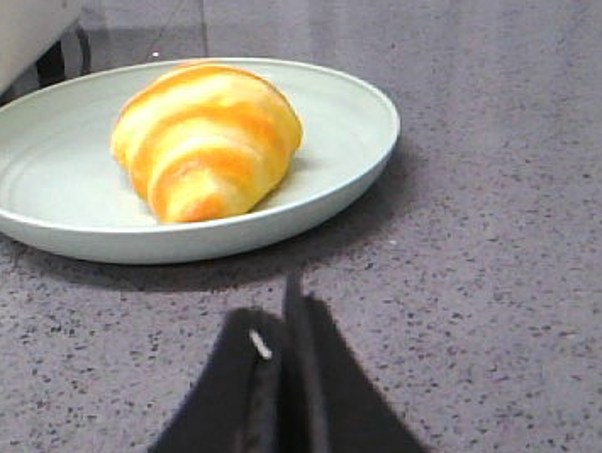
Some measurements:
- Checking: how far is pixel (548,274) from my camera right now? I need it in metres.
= 0.303
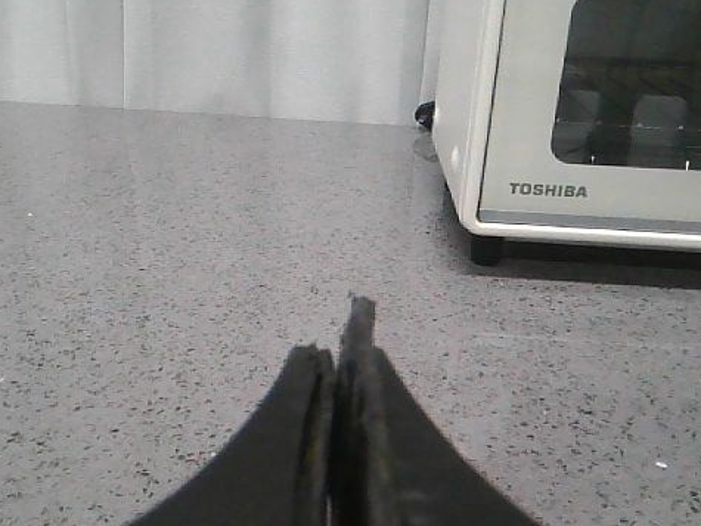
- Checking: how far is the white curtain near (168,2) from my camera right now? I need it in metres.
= 0.703
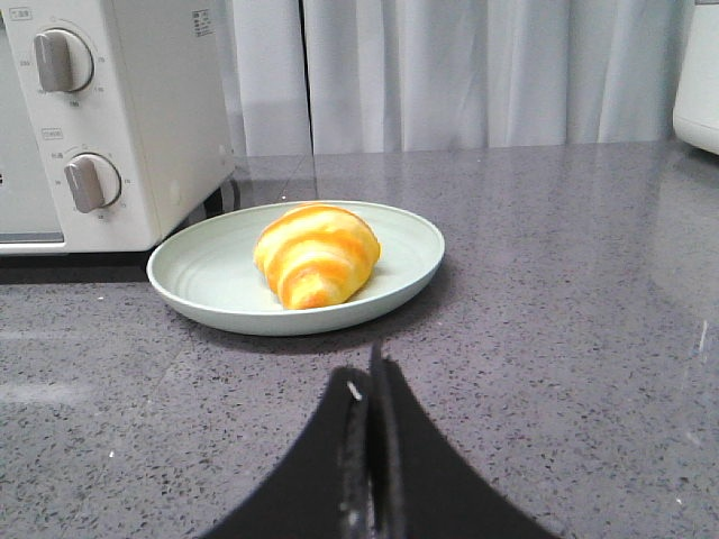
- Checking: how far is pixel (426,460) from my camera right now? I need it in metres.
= 0.077
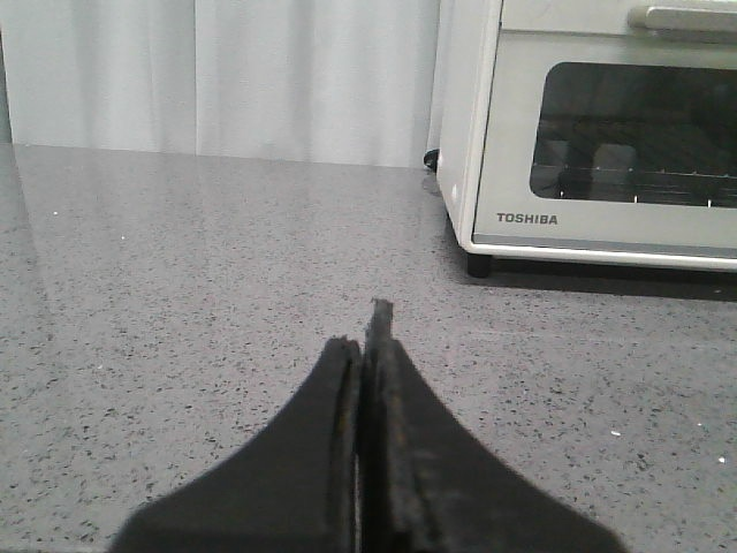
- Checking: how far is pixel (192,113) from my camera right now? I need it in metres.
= 0.735
